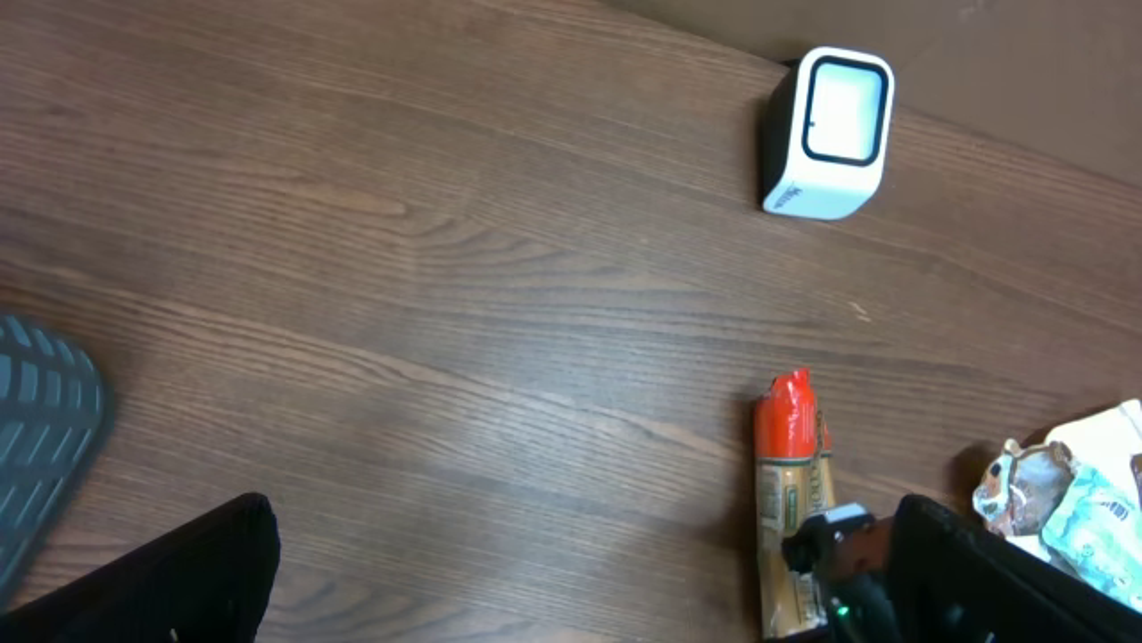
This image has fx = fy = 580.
Operator: For the log: distance between the small white barcode scanner at (x=830, y=100) and the teal packet at (x=1092, y=529)?
Robot: 41.6 centimeters
Operator: Edge to edge, how wide is the small white barcode scanner at (x=830, y=100)?
Robot: 10.5 centimeters
